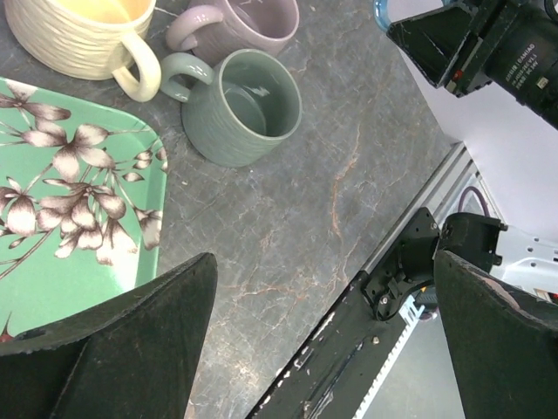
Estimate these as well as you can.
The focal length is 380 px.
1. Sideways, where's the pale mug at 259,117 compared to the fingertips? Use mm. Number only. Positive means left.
+77
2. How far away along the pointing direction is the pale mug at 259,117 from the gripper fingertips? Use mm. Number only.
284
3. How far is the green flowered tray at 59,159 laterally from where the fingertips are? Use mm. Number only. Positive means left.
+223
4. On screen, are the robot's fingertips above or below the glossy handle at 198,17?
Below
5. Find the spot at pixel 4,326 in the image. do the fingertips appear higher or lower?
Higher
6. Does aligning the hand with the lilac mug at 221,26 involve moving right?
No
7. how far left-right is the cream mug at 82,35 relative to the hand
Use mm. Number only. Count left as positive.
+182
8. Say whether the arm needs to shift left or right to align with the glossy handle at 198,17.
left
